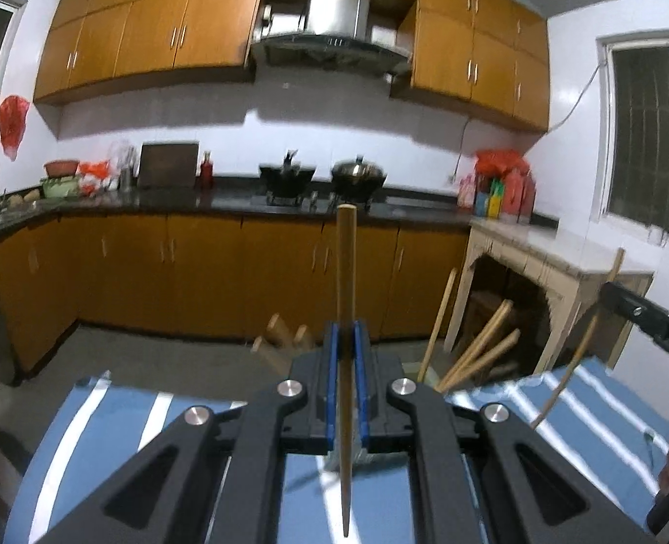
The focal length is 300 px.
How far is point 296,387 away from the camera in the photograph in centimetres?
8.1

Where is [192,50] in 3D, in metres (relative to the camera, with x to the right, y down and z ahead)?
(-0.774, -1.157, 1.141)

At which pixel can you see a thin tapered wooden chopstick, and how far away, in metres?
(345, 328), 0.116 metres

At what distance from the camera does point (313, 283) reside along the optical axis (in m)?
1.512

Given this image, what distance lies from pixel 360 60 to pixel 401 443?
1826 mm

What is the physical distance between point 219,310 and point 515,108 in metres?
2.201

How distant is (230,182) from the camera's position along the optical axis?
1771mm

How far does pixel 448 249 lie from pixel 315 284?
2.426 feet

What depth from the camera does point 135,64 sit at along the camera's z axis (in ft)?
3.601

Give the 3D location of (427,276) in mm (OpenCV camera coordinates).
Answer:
(507, 30, 1595)

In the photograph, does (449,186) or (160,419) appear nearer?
(160,419)

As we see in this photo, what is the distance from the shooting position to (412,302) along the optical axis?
164.6cm

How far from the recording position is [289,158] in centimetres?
146.9

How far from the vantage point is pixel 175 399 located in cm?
42.2

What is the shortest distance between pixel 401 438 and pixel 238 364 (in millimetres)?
1521

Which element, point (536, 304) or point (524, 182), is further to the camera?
point (524, 182)

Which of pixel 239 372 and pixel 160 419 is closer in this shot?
pixel 160 419

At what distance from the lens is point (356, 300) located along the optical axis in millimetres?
1587
